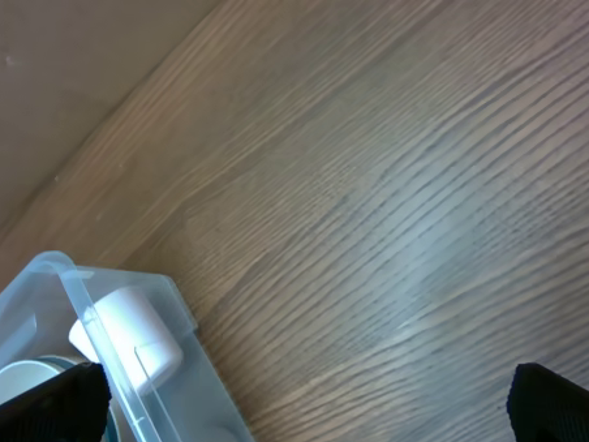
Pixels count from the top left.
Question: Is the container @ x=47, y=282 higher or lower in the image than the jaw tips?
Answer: In the image, the container @ x=47, y=282 appears higher than the jaw tips.

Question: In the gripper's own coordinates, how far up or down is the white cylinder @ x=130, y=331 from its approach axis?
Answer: Move 15.9 cm down.

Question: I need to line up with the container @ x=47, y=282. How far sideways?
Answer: I'd say 21.5 cm left.

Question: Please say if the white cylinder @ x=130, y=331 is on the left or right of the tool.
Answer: From what I can see, left.

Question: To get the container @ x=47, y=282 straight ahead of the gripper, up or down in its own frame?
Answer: Go down.

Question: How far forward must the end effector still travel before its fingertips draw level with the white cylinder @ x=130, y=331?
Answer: 22.5 cm ahead.

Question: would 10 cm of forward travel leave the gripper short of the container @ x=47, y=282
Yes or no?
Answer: yes

